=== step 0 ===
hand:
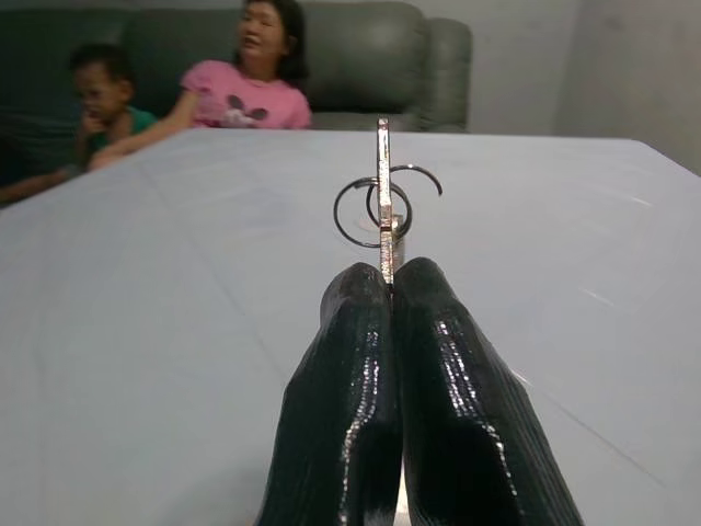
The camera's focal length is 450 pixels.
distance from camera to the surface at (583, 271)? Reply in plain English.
The camera is 311 millimeters from the surface at (583, 271).

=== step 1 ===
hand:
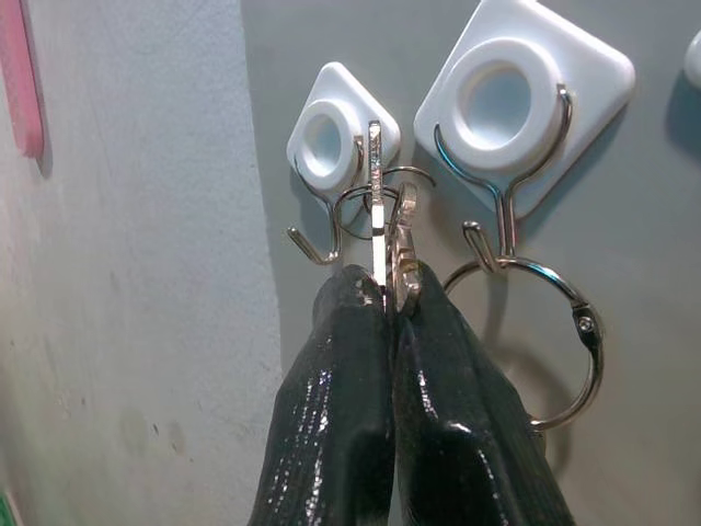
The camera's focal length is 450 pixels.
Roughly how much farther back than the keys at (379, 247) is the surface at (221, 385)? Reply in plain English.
About 136 millimeters further away.

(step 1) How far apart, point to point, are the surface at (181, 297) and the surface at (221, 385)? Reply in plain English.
Looks like 58 millimeters.

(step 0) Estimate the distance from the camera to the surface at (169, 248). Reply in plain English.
348 millimeters, roughly.

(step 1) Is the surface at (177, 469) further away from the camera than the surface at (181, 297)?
Yes

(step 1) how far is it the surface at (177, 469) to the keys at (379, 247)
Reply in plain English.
It's about 286 millimeters.

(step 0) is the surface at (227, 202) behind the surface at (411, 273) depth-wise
Yes

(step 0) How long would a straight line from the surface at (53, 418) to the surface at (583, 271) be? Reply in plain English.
Just about 326 millimeters.

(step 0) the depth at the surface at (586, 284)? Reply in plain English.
295 millimeters or so.

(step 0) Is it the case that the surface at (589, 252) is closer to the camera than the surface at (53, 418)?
No

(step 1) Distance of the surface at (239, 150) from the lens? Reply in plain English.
192 millimeters or so.

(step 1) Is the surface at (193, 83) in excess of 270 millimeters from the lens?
No

